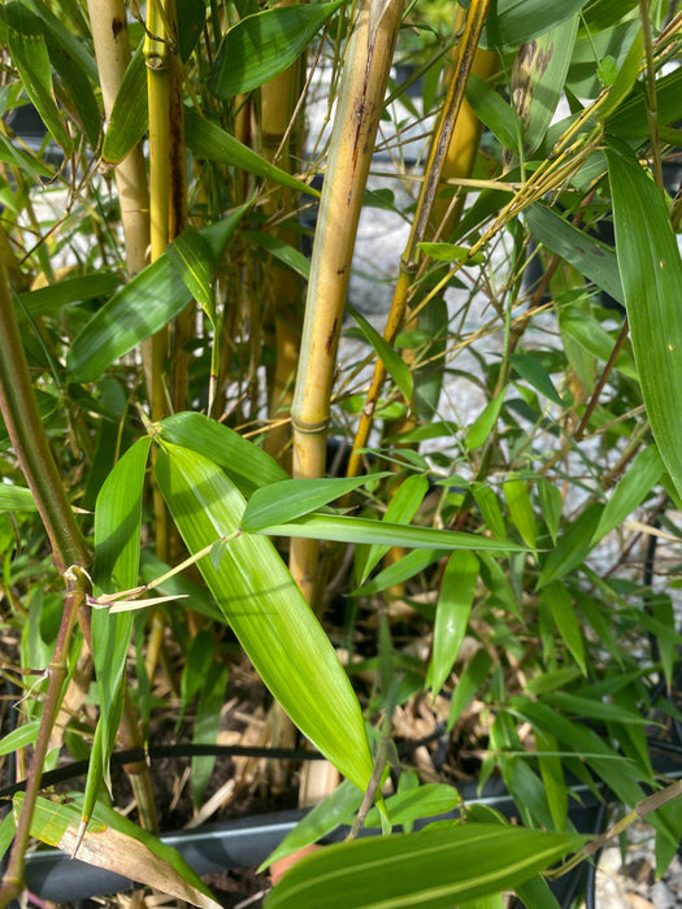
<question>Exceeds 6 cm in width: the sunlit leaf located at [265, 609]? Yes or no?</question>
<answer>No.</answer>
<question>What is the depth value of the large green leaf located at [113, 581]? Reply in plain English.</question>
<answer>It's 44.2 cm away.</answer>
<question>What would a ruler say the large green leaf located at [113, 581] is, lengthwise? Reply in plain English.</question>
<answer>close to 17.2 cm</answer>
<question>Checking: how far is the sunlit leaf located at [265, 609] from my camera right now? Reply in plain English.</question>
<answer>That's 43.8 cm.</answer>
